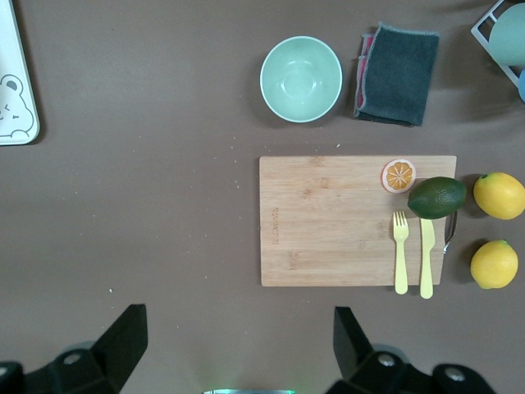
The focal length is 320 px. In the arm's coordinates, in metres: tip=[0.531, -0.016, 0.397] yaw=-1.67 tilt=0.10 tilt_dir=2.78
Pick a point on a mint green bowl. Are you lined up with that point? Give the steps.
Mint green bowl: at (301, 80)
Spot straight below the gripper: (261, 185)
Error right in the picture ≈ 0.067 m
Error up in the picture ≈ 0.168 m
Picture right, in the arm's axes = (cos(yaw), sin(yaw)) = (cos(-1.67), sin(-1.67)) = (-0.099, -0.995)
Picture up, in the arm's axes = (-sin(yaw), cos(yaw)) = (0.995, -0.099)
Move = error right · picture right + error up · picture up = 0.067 · (-0.099, -0.995) + 0.168 · (0.995, -0.099) = (0.161, -0.083) m
Goal = tip + move = (0.531, -0.016) + (0.161, -0.083) = (0.692, -0.099) m
Distance to move = √(0.161² + (-0.083)²) = 0.181 m
Lined up (within 0.02 m)? 0.181 ≥ 0.02, so no
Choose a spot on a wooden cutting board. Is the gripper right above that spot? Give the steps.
Wooden cutting board: at (353, 220)
Spot straight below the gripper: (261, 185)
Error right in the picture ≈ 0.158 m
Error up in the picture ≈ -0.065 m
Picture right, in the arm's axes = (cos(yaw), sin(yaw)) = (cos(-1.67), sin(-1.67)) = (-0.099, -0.995)
Picture up, in the arm's axes = (-sin(yaw), cos(yaw)) = (0.995, -0.099)
Move = error right · picture right + error up · picture up = 0.158 · (-0.099, -0.995) + (-0.065) · (0.995, -0.099) = (-0.080, -0.151) m
Goal = tip + move = (0.531, -0.016) + (-0.080, -0.151) = (0.451, -0.167) m
Distance to move = √((-0.080)² + (-0.151)²) = 0.171 m
Lined up (within 0.02 m)? 0.171 ≥ 0.02, so no
